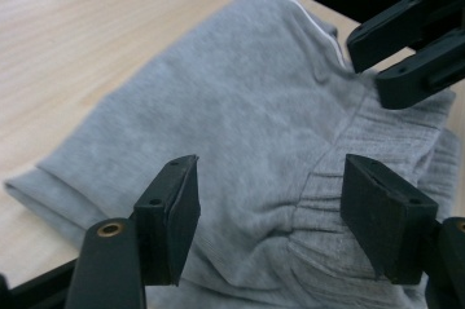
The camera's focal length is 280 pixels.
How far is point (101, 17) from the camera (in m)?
0.237
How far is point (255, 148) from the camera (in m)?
0.169
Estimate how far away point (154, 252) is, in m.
0.071
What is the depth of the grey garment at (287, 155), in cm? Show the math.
Physical size ≈ 25.0 cm
Edges: (49, 155), (459, 155)
Size in pixels = 459 - 49 = 410 px
Depth = focal length × physical size / size in pixels = 280 × 25.0 / 410 = 17.1 cm
